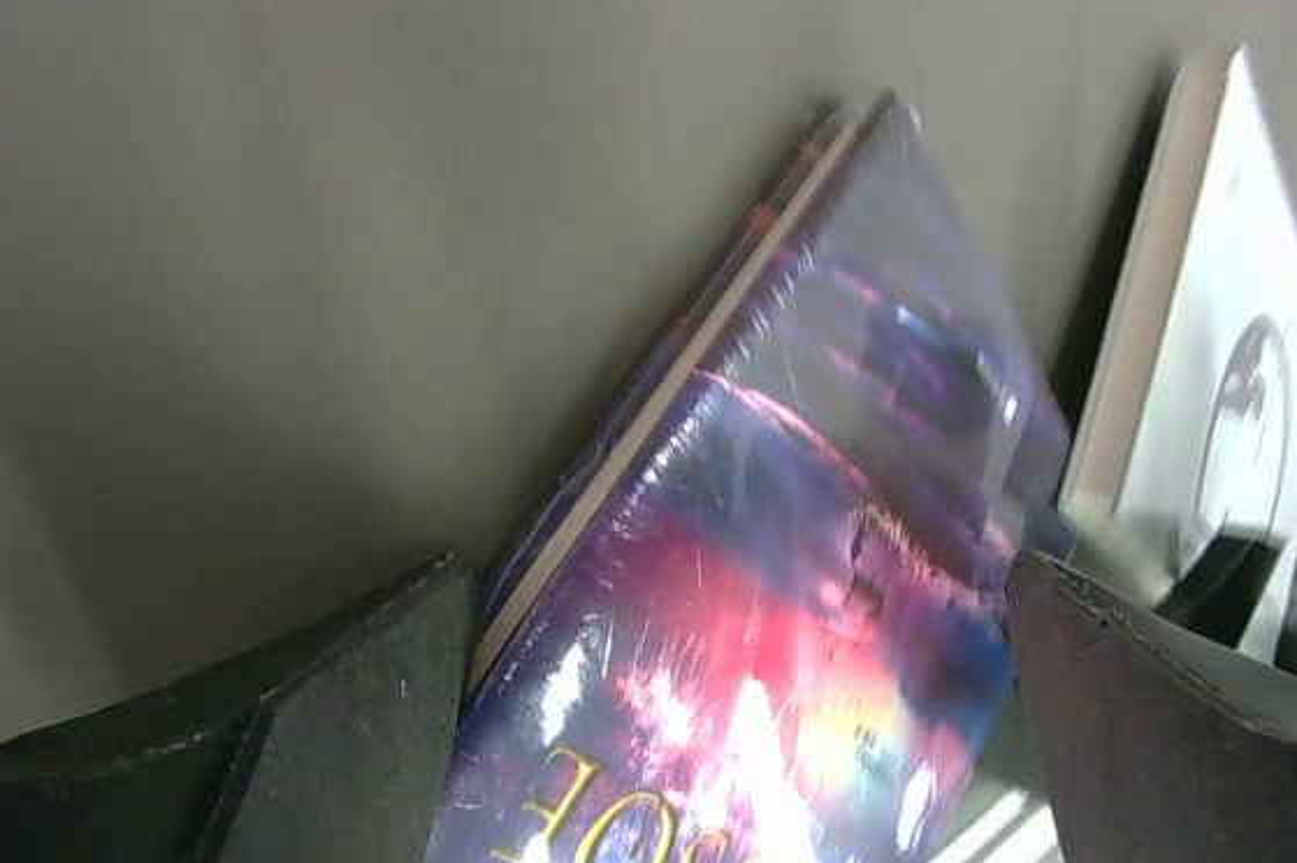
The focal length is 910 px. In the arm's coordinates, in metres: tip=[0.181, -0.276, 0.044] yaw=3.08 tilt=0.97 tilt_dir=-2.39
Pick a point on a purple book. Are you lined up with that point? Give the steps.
Purple book: at (748, 666)
Where the gripper would land if it went straight down: (682, 554)
Error right in the picture ≈ 0.016 m
Error up in the picture ≈ -0.027 m
Picture right, in the arm's axes = (cos(yaw), sin(yaw)) = (cos(3.08), sin(3.08)) = (-0.998, 0.062)
Picture up, in the arm's axes = (-sin(yaw), cos(yaw)) = (-0.062, -0.998)
Move = error right × picture right + error up × picture up = 0.016 × (-0.998, 0.062) + (-0.027) × (-0.062, -0.998) = (-0.014, 0.028) m
Goal = tip + move = (0.181, -0.276) + (-0.014, 0.028) = (0.167, -0.248) m
Distance to move = √((-0.014)² + 0.028²) = 0.031 m
Lined up (within 0.02 m)? 0.031 ≥ 0.02, so no
